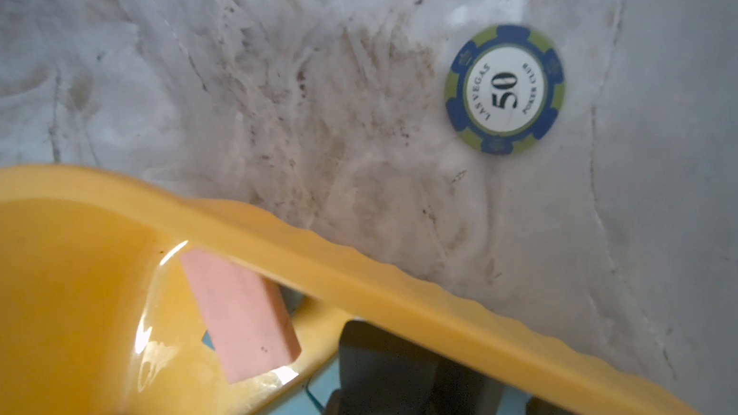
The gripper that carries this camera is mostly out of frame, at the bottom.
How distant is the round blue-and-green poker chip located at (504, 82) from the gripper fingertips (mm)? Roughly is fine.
104
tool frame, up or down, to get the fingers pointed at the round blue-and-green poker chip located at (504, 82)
up
